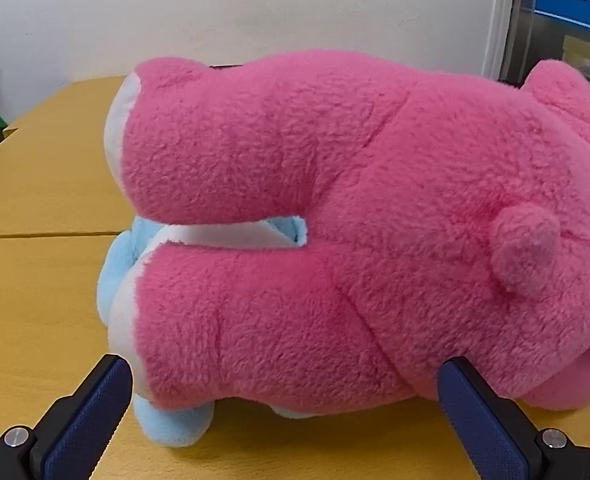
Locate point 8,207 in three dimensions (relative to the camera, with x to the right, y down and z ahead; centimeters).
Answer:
(-38.4, -4.5, 38.3)

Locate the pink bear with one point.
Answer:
(381, 227)

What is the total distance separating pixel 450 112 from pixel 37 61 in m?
1.369

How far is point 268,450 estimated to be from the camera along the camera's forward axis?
194 millimetres

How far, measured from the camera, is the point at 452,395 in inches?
3.91

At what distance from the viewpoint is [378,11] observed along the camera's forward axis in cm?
94.3

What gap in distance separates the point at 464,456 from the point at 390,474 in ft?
0.171

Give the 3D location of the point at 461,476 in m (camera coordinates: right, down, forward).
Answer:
(0.105, 0.146, 0.178)

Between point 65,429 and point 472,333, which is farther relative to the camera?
point 472,333

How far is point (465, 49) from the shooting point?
3.320ft

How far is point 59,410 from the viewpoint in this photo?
0.072 m

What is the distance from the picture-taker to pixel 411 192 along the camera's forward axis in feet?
0.356

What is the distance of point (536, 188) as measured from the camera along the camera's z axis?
0.326 feet

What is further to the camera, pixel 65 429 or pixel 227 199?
pixel 227 199

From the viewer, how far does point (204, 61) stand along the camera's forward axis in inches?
40.16

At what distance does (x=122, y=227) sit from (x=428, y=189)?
34.0cm

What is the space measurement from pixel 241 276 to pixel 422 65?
1.174 metres
